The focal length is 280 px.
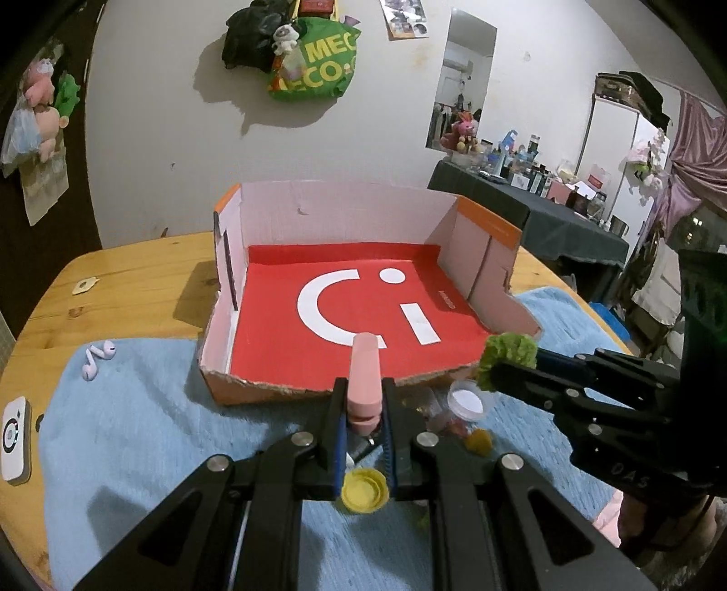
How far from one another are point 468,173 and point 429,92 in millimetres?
464

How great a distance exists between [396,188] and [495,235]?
0.132 metres

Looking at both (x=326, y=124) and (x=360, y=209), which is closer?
(x=360, y=209)

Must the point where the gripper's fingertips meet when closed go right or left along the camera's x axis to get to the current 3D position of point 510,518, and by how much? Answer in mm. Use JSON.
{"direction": "right", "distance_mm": 33}

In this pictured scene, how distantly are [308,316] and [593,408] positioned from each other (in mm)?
245

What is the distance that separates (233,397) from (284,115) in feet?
4.016

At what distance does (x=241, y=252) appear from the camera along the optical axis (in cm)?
29.7

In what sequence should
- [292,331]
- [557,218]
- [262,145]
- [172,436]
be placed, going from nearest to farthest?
[172,436] < [292,331] < [557,218] < [262,145]

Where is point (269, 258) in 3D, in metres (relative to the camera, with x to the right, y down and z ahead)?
(-0.118, -0.072, 0.329)

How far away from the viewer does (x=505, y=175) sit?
1.127 meters

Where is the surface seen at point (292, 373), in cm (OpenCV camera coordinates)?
(-5.8, 4.5, 21.4)

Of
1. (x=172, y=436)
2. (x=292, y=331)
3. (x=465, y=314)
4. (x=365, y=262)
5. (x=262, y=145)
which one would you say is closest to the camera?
(x=172, y=436)

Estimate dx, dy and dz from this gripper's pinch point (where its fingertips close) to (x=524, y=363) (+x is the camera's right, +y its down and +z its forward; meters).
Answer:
(0.087, -0.009, 0.002)

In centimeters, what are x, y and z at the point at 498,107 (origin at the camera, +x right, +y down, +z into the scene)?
(71.8, -112.0, 105.2)

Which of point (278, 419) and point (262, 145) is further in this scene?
point (262, 145)

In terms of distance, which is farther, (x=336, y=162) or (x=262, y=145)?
(x=336, y=162)

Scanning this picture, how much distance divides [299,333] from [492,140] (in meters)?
1.554

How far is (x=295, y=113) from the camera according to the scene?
0.945 m

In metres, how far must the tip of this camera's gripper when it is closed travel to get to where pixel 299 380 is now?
0.095

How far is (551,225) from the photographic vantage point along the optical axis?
86.2 centimetres

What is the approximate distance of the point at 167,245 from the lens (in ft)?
1.206

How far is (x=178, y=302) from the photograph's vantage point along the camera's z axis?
271mm

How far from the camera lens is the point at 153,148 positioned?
2.663ft

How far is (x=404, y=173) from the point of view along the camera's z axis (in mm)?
1276

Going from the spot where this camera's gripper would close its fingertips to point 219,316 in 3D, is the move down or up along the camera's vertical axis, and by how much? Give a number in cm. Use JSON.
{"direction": "up", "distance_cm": 3.5}

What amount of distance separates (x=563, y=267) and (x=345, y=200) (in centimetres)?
155.5

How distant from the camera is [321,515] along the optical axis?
5.42 inches
